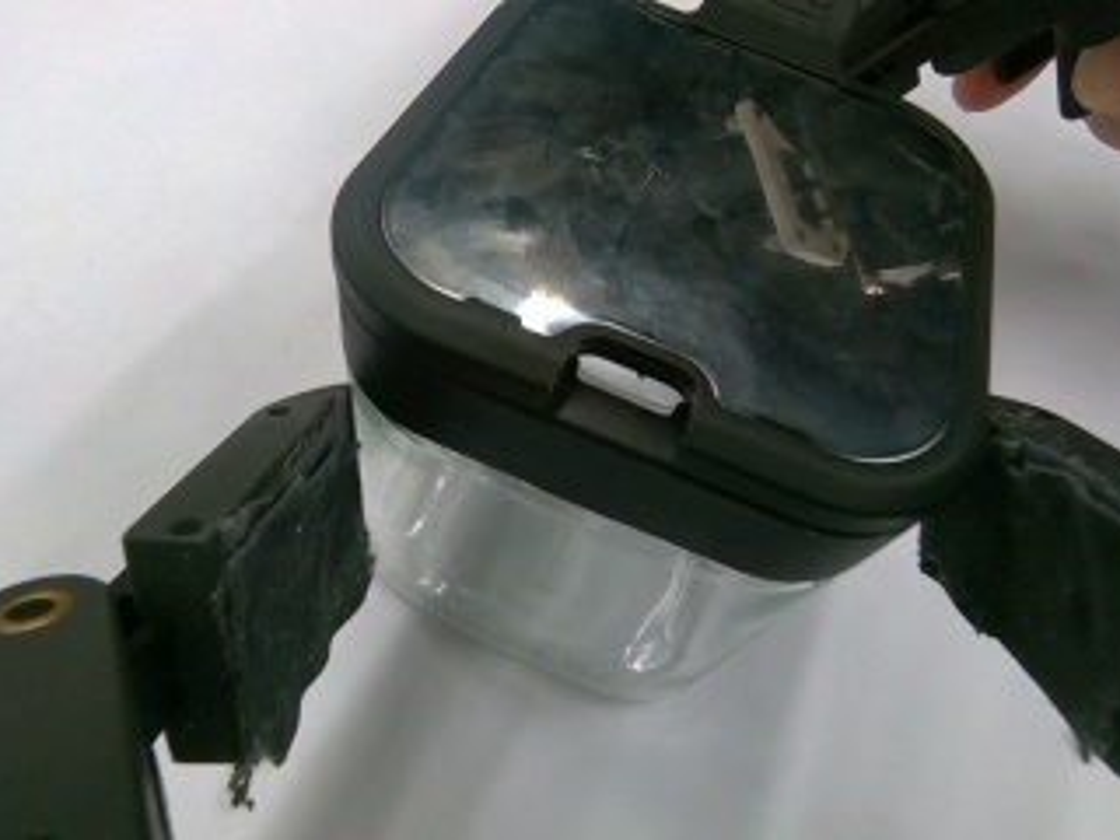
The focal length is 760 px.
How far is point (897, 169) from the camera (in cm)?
10.8
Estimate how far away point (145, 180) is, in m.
0.19
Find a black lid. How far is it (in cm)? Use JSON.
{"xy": [663, 211], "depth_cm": 9.5}
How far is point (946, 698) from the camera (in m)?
0.15
